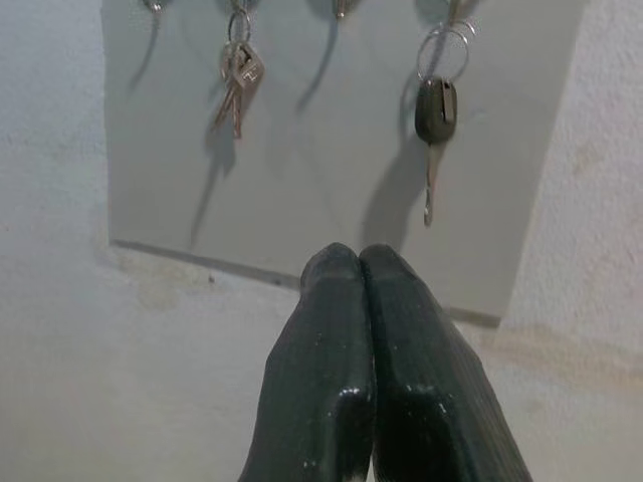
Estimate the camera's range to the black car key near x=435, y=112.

20.8 centimetres

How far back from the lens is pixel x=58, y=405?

39.9 centimetres

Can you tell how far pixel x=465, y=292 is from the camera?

24.8 centimetres

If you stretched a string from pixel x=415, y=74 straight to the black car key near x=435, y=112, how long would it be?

3.0 centimetres

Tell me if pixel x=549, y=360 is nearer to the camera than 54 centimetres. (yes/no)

yes

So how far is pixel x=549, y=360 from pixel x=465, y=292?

6.5 centimetres

